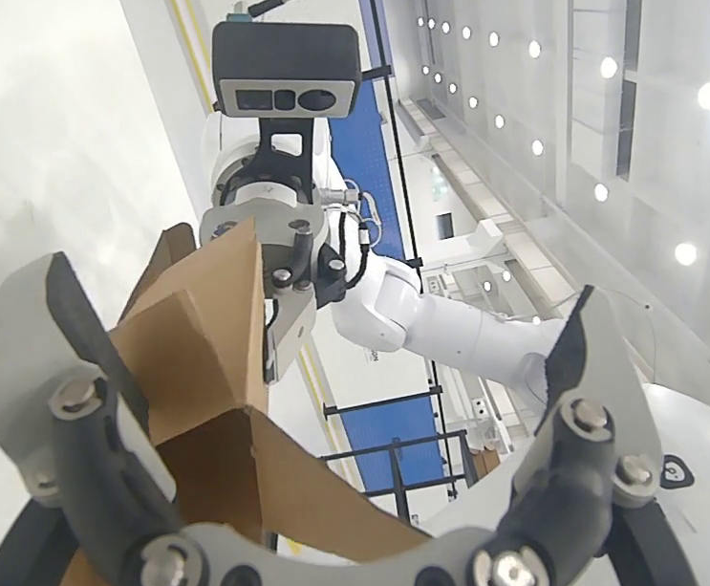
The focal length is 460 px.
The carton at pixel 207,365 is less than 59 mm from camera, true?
Nope.
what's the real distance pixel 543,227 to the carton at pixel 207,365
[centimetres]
Roughly 692.6 cm.
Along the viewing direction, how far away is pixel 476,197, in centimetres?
Roughly 698.8 cm.
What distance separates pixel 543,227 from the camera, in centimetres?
Roughly 643.6 cm.
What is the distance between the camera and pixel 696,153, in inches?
Roughly 161.3 in.
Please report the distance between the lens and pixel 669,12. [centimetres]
Roughly 391.6 cm.
